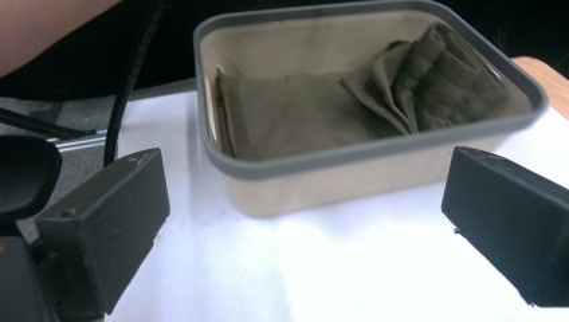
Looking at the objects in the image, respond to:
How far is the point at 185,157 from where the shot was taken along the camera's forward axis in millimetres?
299

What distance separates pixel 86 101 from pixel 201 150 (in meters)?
1.277

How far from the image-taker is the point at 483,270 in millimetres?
234

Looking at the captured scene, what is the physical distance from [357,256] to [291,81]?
0.205 meters

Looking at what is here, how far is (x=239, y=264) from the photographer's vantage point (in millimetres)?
234

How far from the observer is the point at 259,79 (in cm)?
33.3

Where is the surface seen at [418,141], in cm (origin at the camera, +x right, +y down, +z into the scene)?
(9.3, -1.3, 20.2)

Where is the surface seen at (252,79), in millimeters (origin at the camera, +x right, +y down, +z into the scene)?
(-35, -91, 329)

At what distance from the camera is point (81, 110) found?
124.1 cm

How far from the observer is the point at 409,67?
27.0 centimetres

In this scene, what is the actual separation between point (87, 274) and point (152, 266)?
0.194 metres

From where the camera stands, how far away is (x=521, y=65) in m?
0.443

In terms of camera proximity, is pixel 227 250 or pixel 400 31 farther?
pixel 400 31

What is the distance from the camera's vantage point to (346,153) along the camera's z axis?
194 millimetres

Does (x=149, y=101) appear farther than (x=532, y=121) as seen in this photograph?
Yes

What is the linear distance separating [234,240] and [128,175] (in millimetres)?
185

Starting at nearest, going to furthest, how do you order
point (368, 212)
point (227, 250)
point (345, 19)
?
point (227, 250) < point (368, 212) < point (345, 19)
